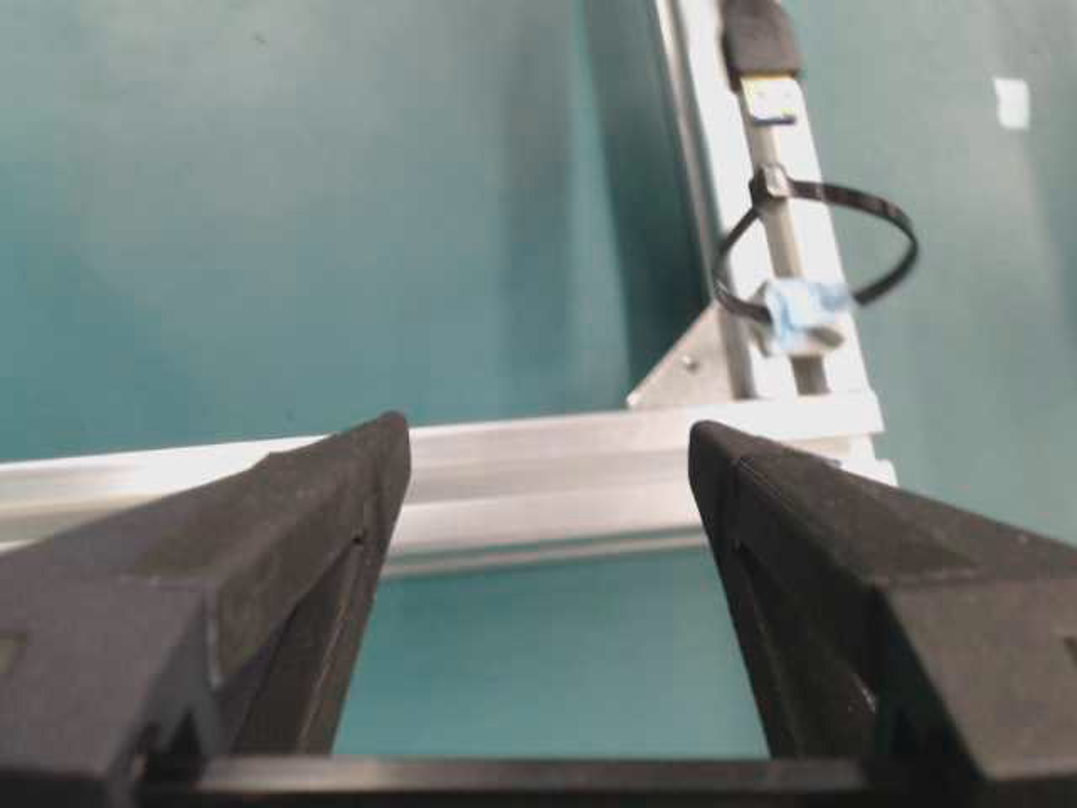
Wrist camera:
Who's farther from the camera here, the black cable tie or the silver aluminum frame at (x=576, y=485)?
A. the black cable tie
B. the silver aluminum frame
B.
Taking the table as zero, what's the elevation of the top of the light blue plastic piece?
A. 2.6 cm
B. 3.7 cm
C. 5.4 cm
B.
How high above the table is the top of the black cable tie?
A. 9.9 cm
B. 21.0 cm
A.
